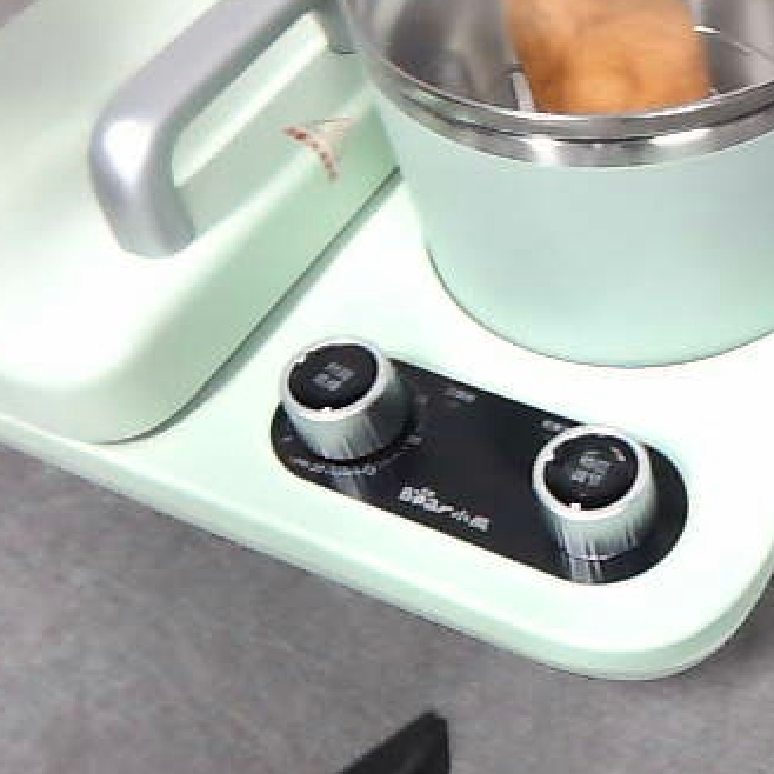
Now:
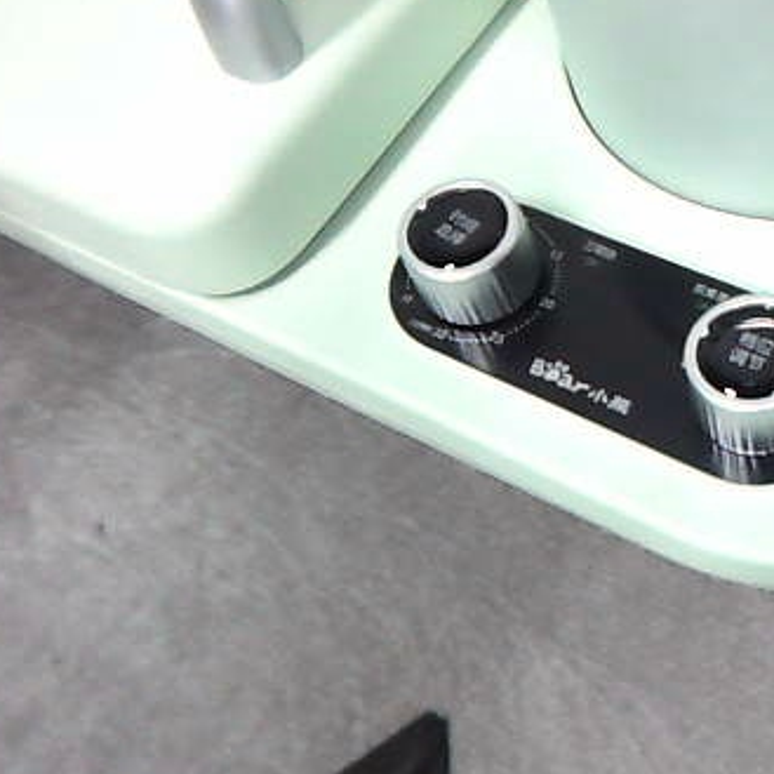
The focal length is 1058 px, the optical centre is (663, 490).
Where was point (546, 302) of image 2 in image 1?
[413, 438]
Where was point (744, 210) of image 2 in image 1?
[583, 359]
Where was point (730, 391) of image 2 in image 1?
[574, 505]
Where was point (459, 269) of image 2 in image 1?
[335, 411]
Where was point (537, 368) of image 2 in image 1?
[406, 494]
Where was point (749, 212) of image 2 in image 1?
[587, 361]
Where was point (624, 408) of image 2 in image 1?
[484, 525]
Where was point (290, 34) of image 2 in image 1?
[182, 218]
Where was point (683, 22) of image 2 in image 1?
[523, 211]
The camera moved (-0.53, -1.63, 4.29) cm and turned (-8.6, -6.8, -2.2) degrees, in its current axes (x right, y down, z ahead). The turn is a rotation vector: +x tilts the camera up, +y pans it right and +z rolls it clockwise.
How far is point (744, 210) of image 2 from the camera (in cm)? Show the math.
Match in image 1: (583, 359)
Lens distortion: small
With the camera's turn undone = (583, 359) rotated by (8.6, 6.8, 2.2) degrees = (717, 193)
Shift in x = 717 - 744 = -27 px
Pixels from centre = 717 - 663 = 54 px
Depth = (focal length * move right - pixels from centre * move ahead) / shift = (1058 * (-0.53) - 54 * 4.29) / (-27) = (-560.74 - 231.66) / (-27) = -792.4 / (-27) = 29.3 cm
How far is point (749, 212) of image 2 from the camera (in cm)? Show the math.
Match in image 1: (587, 361)
Lens distortion: small
With the camera's turn undone = (587, 361) rotated by (8.6, 6.8, 2.2) degrees = (721, 195)
Shift in x = 721 - 749 = -28 px
Pixels from centre = 721 - 663 = 58 px
Depth = (focal length * move right - pixels from centre * move ahead) / shift = (1058 * (-0.53) - 58 * 4.29) / (-28) = (-560.74 - 248.82) / (-28) = -809.56 / (-28) = 28.9 cm
